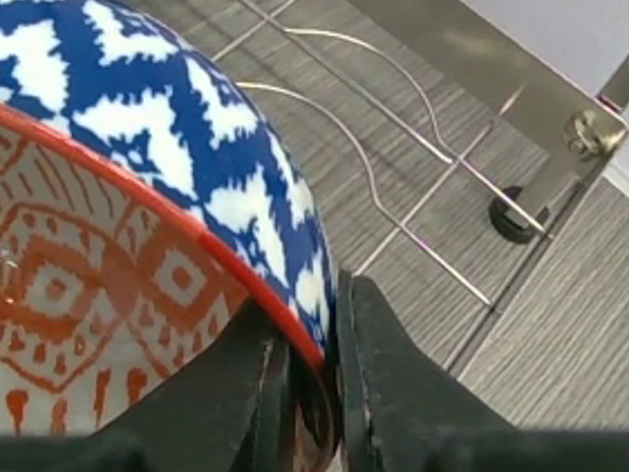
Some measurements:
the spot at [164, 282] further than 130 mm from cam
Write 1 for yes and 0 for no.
1
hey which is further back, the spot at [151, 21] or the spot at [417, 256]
The spot at [417, 256].
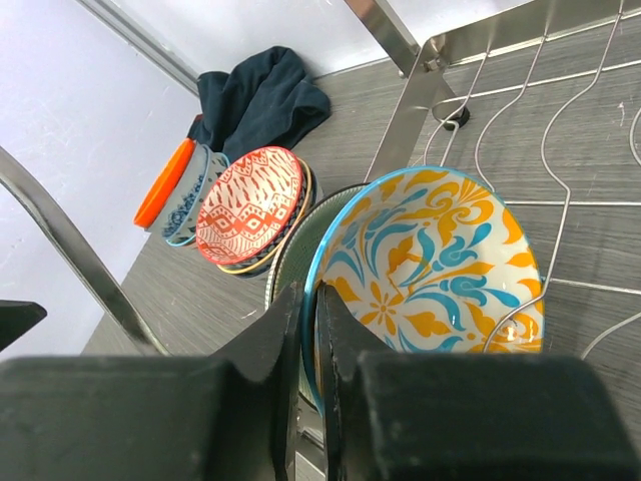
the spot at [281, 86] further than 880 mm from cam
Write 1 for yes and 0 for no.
0
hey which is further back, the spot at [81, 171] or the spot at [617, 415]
The spot at [81, 171].
